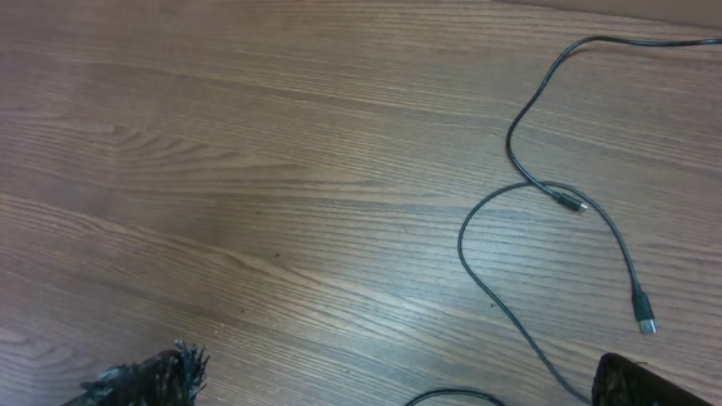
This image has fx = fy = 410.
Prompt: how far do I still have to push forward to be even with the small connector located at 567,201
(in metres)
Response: roughly 0.336 m

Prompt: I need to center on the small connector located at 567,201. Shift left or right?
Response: right

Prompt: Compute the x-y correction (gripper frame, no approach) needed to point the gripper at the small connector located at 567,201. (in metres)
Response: 0.180 m to the right, then 0.088 m down

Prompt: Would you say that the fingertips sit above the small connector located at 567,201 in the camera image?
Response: no

